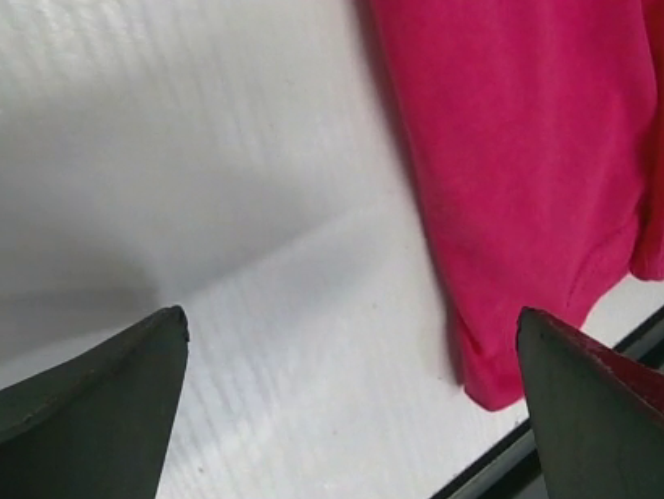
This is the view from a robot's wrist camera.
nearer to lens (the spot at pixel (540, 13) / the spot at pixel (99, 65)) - the spot at pixel (99, 65)
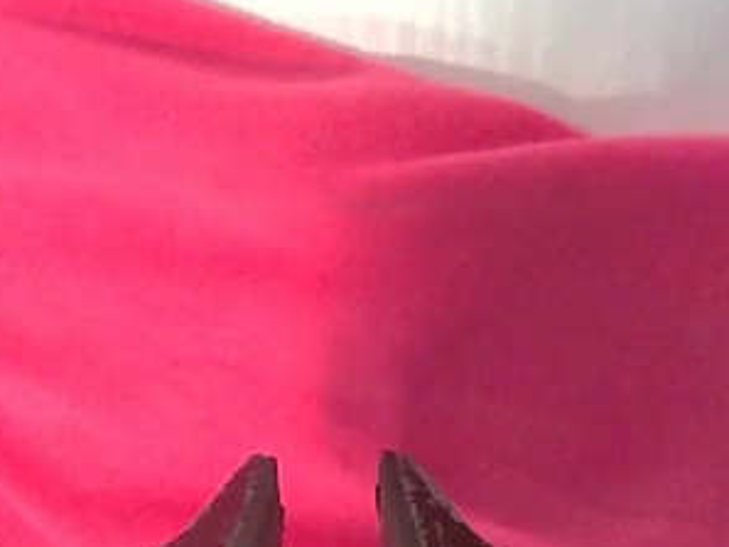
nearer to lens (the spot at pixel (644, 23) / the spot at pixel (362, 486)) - the spot at pixel (644, 23)
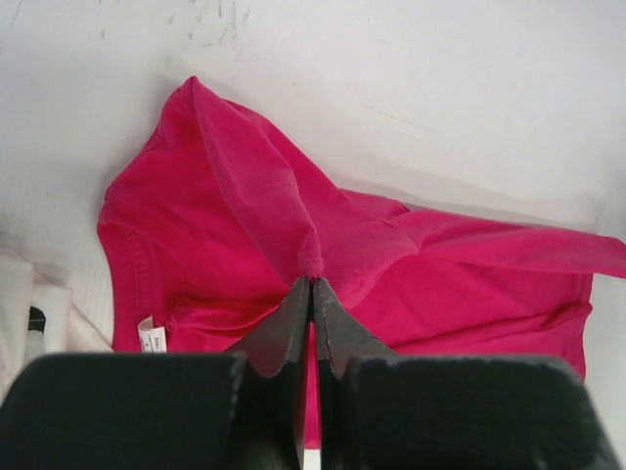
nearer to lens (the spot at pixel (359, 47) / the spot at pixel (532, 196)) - the spot at pixel (359, 47)
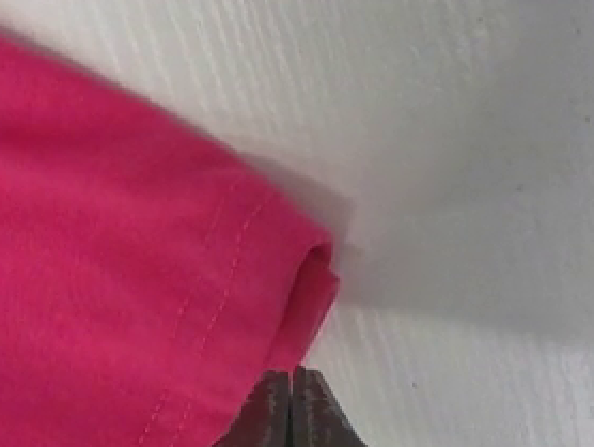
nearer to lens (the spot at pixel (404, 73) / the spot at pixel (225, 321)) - the spot at pixel (404, 73)
